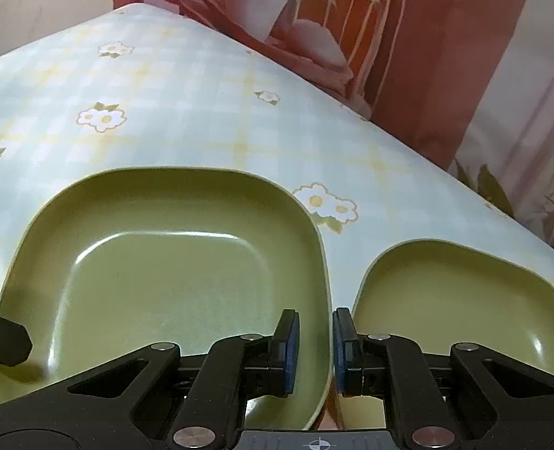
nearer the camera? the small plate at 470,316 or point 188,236 point 188,236
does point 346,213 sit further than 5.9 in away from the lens yes
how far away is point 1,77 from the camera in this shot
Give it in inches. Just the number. 14.3
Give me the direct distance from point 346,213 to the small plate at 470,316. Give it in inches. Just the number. 4.3
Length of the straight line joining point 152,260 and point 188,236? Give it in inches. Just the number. 0.8
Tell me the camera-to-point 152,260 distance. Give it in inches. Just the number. 7.2
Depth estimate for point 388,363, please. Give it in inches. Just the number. 3.4
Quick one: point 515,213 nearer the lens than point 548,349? no
